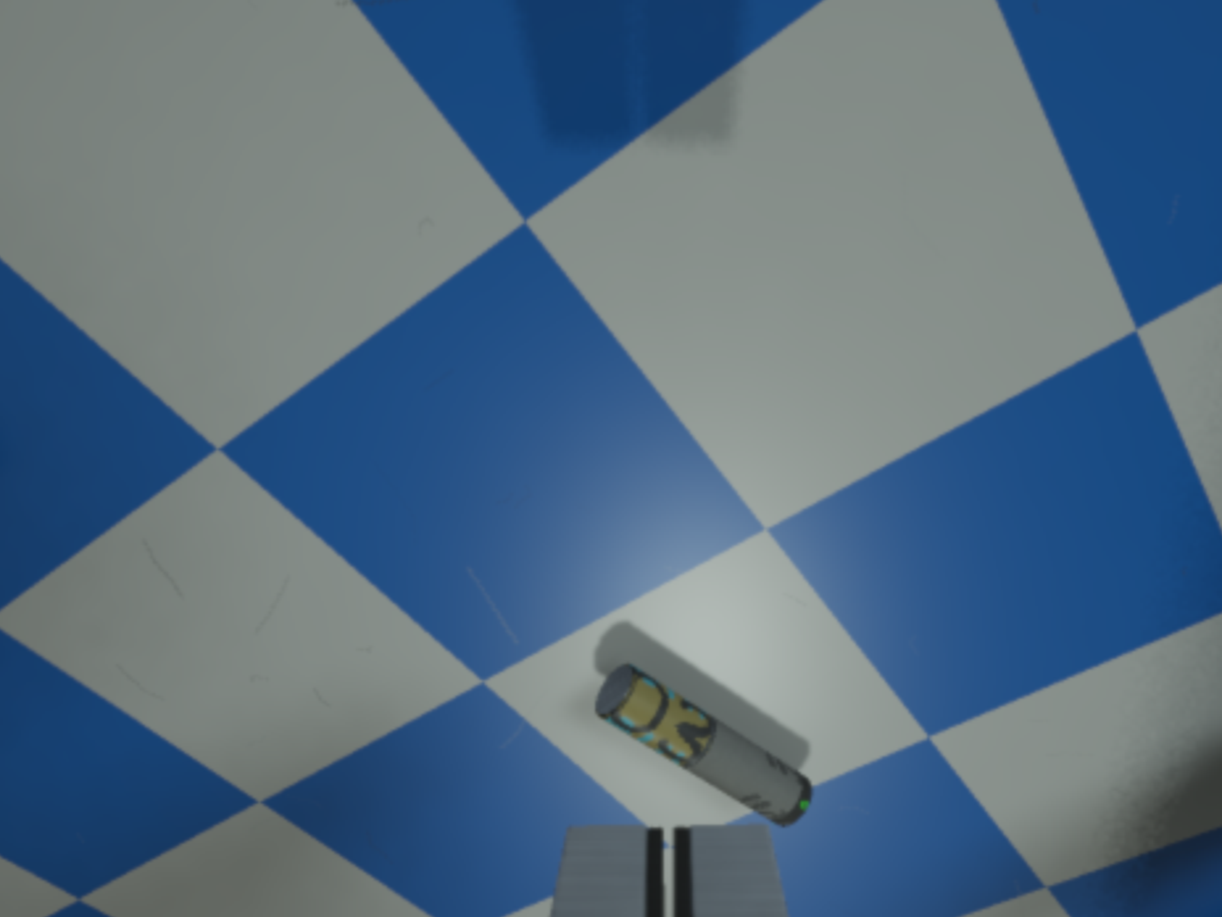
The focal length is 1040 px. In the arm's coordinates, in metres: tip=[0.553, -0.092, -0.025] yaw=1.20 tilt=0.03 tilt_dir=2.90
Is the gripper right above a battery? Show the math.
Battery: at (701, 744)
Where the gripper would land: (667, 516)
Error right in the picture: about 0.006 m
Error up in the picture: about -0.041 m
Picture right, in the arm's axes = (cos(yaw), sin(yaw)) = (cos(1.20), sin(1.20)) = (0.362, 0.932)
Picture up, in the arm's axes = (-sin(yaw), cos(yaw)) = (-0.932, 0.362)
Move = error right * picture right + error up * picture up = 0.006 * (0.362, 0.932) + (-0.041) * (-0.932, 0.362) = (0.040, -0.009) m
Target = tip + move = (0.553, -0.092) + (0.040, -0.009) = (0.593, -0.101) m
Distance to move = sqrt(0.040^2 + (-0.009)^2) = 0.041 m
Lined up (within 0.02 m)? 0.041 >= 0.02, so no
